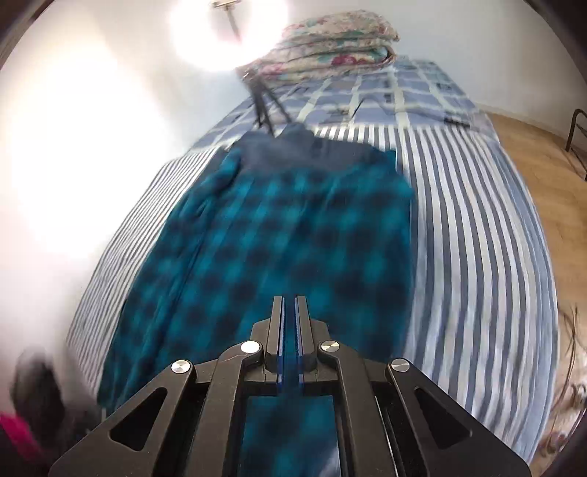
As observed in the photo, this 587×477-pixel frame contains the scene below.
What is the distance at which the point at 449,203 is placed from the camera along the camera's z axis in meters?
0.257

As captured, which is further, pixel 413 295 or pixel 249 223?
pixel 249 223

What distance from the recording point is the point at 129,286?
1.252 feet

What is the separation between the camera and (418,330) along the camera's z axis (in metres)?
0.188

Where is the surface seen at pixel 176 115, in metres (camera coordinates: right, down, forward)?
(-0.406, -0.465, 0.658)

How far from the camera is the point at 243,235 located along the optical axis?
1.116ft

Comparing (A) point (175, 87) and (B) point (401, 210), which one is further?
(A) point (175, 87)

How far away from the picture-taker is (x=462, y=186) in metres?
0.266

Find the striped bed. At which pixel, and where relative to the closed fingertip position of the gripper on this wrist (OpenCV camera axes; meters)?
(477, 257), offset (0.237, -0.016, 0.072)

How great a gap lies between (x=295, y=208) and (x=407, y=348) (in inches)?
9.71

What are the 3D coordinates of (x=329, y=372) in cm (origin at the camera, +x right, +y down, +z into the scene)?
(1.5, 4.7, 6.8)

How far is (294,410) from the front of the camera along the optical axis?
172mm

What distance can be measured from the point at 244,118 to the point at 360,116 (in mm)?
453

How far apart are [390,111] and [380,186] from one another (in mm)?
356

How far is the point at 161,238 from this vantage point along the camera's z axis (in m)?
0.371

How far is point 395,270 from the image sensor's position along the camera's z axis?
0.699 ft

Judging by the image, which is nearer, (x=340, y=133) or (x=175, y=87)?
(x=340, y=133)

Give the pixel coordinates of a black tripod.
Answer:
[257, 89]

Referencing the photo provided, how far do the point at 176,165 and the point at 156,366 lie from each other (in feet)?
2.013

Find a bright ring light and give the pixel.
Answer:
[228,33]
